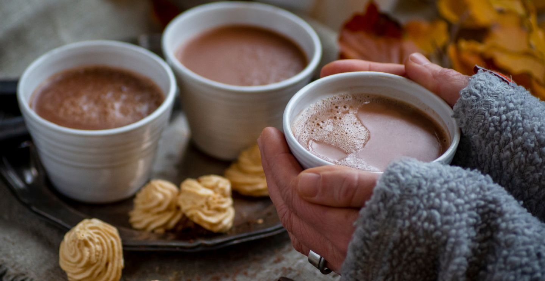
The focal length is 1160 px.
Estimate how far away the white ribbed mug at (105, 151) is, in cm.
67.3
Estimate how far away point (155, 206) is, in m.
0.67
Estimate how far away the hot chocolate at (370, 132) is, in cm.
60.7
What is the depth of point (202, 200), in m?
0.67
